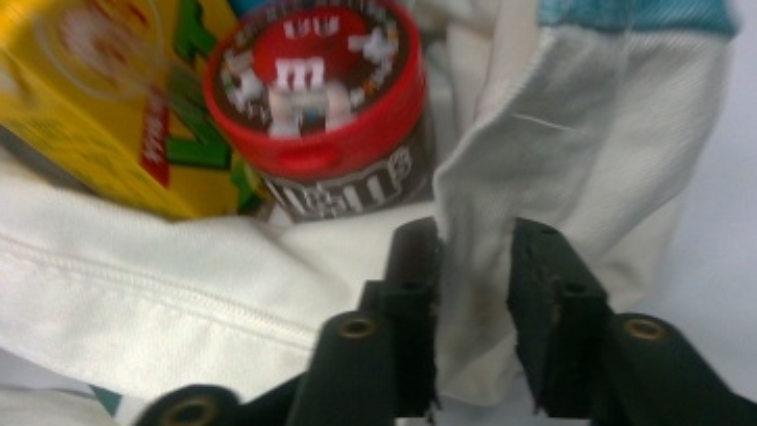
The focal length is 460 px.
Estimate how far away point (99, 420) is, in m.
0.158
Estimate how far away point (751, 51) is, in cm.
21.0
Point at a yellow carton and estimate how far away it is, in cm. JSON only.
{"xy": [99, 51], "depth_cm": 11.2}
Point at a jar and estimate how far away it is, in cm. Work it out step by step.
Position in the image: (313, 84)
Opposite edges: (217, 120), (425, 88)
Size in pixels = √((425 - 217)² + (120 - 88)²) = 210 px
True size ≈ 5.8 cm
Distance = focal length × true size / size in pixels = 460 × 5.8 / 210 = 12.7 cm
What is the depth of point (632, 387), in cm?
6.0
